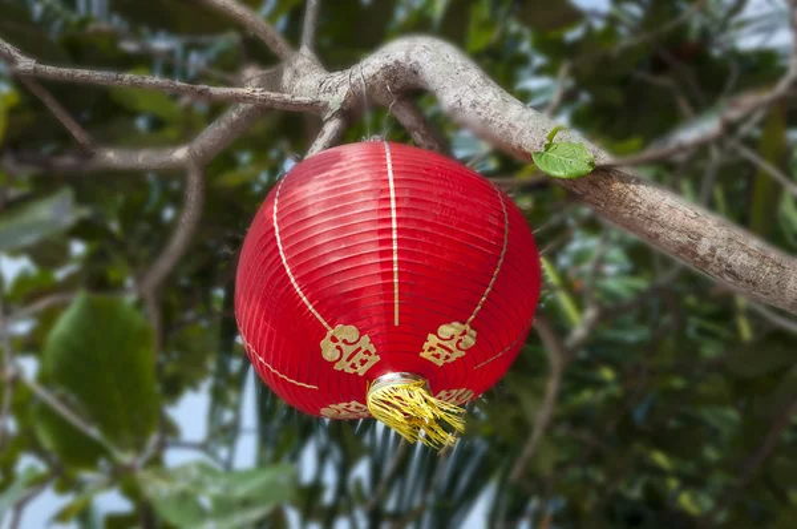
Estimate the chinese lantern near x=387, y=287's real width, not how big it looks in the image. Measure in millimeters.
roughly 266 millimeters
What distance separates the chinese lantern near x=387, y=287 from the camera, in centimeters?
roughly 117.8 centimeters
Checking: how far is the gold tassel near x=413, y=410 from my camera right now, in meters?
roughly 1.196 meters
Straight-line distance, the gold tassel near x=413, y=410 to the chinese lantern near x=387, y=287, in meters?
roughly 0.112 meters
